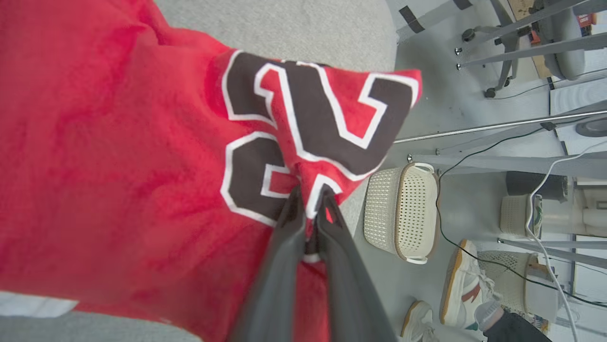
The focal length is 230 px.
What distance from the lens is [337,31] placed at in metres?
0.237

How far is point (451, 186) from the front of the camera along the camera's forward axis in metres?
1.191

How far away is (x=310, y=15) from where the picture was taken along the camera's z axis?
216mm

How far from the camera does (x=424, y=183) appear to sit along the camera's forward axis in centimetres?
93.0

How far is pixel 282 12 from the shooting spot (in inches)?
7.80

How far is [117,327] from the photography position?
145 millimetres

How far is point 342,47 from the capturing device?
241mm

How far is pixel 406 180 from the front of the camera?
88.2cm

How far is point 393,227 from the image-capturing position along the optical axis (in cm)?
86.7
